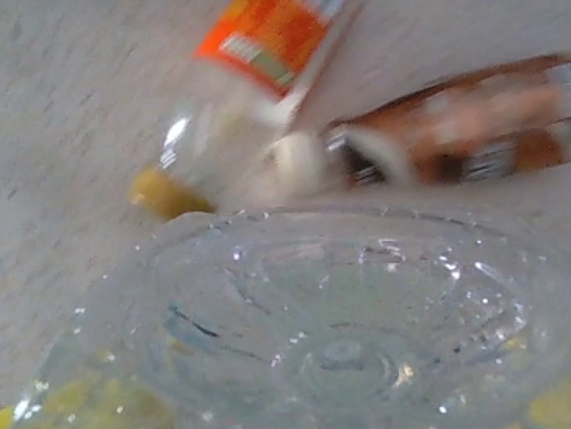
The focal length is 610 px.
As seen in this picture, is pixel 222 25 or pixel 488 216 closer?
pixel 222 25

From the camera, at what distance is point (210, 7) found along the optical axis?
0.344 metres

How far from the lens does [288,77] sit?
0.933 feet

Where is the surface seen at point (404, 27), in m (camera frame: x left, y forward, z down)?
(-0.071, 0.355, -0.112)

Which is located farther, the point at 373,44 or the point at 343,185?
the point at 373,44

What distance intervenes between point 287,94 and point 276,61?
1.6 cm

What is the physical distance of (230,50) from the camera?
280mm

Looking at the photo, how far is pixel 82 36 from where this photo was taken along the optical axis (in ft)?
1.094

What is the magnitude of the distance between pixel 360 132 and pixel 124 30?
0.143 metres

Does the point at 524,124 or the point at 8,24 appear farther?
the point at 8,24

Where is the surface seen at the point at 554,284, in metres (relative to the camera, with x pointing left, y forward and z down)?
(-0.149, 0.330, 0.039)

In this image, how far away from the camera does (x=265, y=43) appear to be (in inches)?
11.03

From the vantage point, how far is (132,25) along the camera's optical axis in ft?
1.108

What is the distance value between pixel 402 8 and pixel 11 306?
265 millimetres

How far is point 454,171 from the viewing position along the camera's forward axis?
0.989 ft

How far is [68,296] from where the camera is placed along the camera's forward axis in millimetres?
309

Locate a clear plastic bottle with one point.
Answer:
(344, 398)

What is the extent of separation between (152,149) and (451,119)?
6.07 inches
